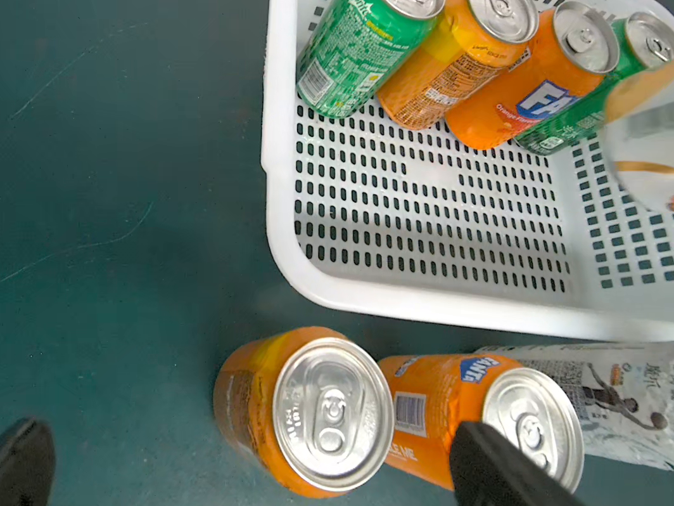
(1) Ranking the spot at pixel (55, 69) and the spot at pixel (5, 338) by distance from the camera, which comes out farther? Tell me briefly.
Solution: The spot at pixel (55, 69) is deeper.
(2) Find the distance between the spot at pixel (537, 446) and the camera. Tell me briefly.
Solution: 8.8 in.
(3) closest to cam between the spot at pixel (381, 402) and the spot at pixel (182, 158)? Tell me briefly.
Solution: The spot at pixel (381, 402), I think.
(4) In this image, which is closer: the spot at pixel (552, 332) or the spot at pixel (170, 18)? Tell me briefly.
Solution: The spot at pixel (552, 332) is in front.
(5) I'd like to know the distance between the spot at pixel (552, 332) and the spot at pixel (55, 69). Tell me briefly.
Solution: Close to 13.9 in.
